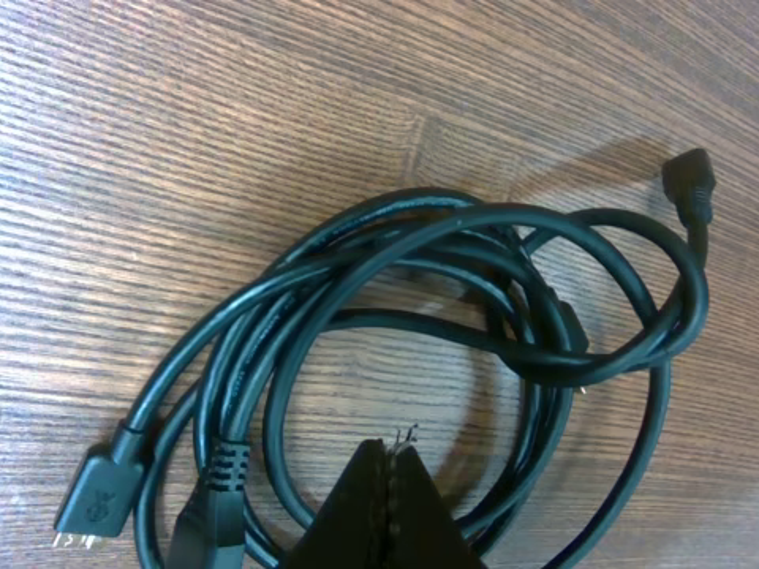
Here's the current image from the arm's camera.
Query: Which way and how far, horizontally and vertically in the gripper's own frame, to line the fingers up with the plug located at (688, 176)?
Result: The gripper should go 10.3 cm right and 2.9 cm up.
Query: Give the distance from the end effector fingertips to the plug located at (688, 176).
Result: Distance is 15.0 cm.
